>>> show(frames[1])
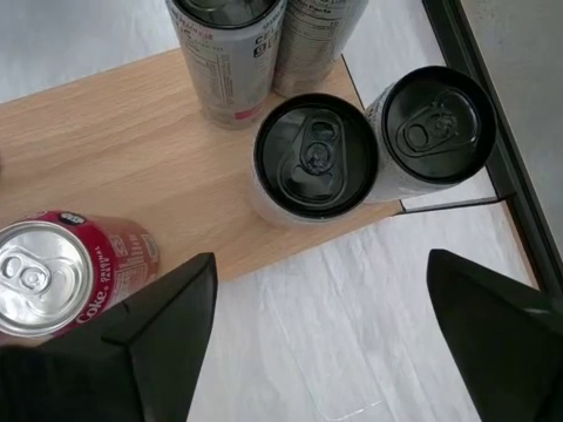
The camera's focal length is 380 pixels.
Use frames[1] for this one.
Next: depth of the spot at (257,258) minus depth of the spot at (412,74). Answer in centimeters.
14 cm.
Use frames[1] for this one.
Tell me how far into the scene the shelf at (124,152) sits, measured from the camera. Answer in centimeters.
30 cm.
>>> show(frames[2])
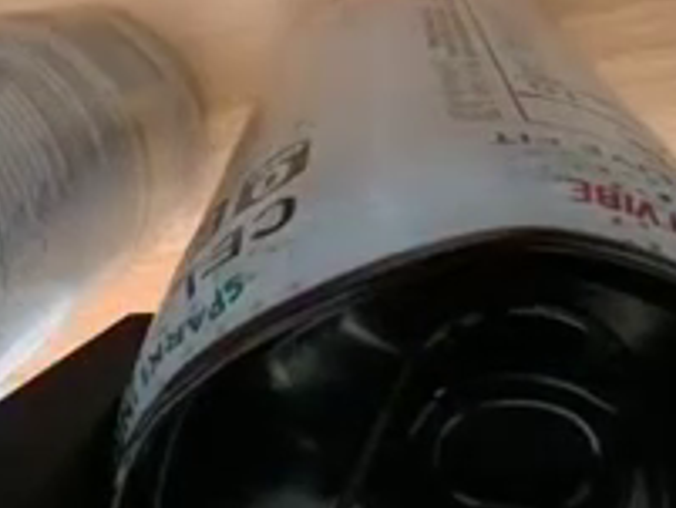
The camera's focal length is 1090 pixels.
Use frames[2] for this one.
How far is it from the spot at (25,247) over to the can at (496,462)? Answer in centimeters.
8 cm.
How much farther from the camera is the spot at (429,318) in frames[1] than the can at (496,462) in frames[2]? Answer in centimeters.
28 cm.
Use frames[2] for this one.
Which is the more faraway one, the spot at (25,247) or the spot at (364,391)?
The spot at (25,247).
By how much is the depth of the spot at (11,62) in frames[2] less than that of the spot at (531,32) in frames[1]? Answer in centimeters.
114 cm.
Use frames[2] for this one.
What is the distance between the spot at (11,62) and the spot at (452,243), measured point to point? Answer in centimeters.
11 cm.
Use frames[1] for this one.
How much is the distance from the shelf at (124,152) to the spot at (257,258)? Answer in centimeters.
14 cm.
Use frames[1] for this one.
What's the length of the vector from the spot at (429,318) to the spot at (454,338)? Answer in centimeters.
30 cm.
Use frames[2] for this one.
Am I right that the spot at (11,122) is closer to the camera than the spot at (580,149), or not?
No.
